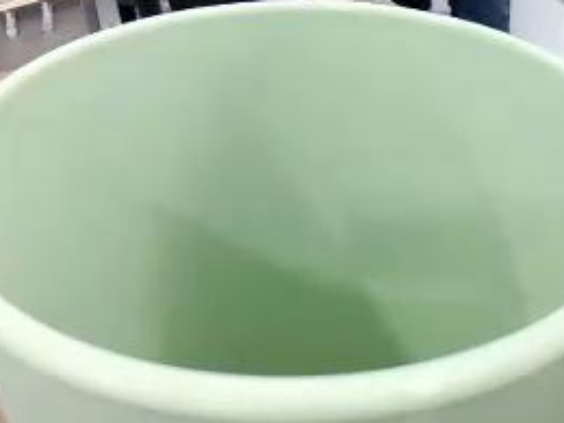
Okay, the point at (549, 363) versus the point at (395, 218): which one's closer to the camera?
the point at (549, 363)
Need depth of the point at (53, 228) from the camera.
4.5 inches
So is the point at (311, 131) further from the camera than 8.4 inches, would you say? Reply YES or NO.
NO
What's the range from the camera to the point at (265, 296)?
5.8 inches
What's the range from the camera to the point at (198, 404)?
2.4 inches
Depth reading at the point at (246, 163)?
5.3 inches
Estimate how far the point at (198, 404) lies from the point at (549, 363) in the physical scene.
1.2 inches
